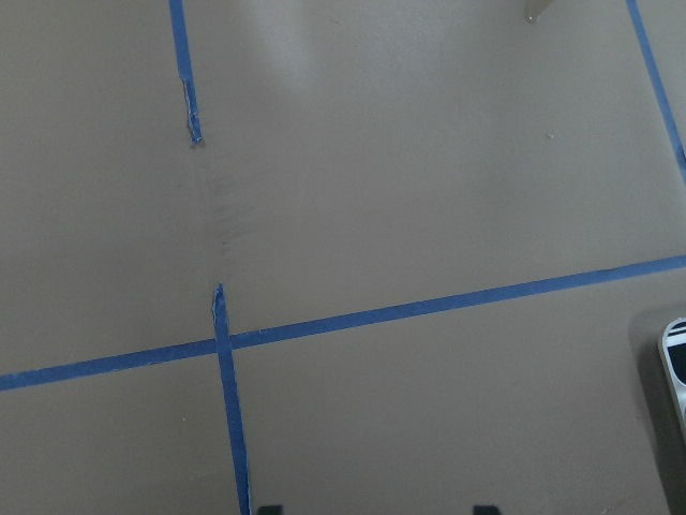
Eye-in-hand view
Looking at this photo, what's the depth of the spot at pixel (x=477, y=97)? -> Approximately 41.3cm
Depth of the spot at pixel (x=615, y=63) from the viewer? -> Approximately 43.7cm
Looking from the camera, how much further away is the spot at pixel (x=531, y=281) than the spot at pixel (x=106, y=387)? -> Approximately 5.5cm
